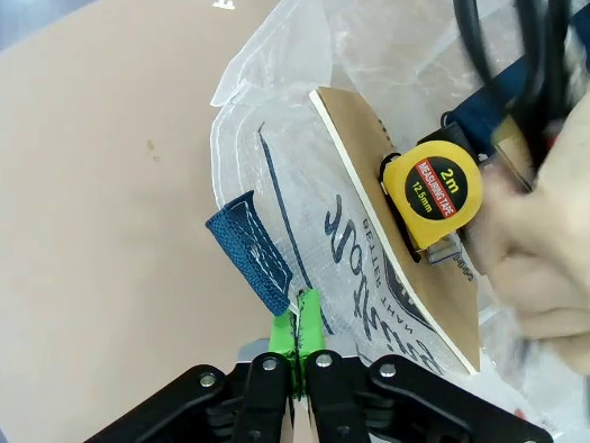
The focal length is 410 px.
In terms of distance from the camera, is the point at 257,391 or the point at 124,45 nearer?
the point at 257,391

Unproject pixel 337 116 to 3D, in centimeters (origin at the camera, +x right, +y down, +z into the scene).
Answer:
(2.0, -5.1, 19.1)

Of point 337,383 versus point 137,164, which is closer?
point 337,383

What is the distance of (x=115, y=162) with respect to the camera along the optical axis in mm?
347

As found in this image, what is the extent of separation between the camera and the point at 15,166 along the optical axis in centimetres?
34.1

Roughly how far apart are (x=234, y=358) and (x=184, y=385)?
0.271 meters

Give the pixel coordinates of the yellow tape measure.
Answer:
(434, 191)

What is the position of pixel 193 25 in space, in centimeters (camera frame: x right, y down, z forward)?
(-9.8, -18.4, 34.7)

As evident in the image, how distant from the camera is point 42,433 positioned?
1.151 feet

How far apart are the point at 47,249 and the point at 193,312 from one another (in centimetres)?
15.9

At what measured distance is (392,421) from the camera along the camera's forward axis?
0.325ft

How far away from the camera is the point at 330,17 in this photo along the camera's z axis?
0.333m

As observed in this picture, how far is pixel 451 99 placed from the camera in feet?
1.125

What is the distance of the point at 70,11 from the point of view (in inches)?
47.51

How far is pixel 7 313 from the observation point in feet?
1.134

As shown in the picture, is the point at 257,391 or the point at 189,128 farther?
the point at 189,128

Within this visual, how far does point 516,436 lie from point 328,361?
0.054 m

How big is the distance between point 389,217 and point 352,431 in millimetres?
136
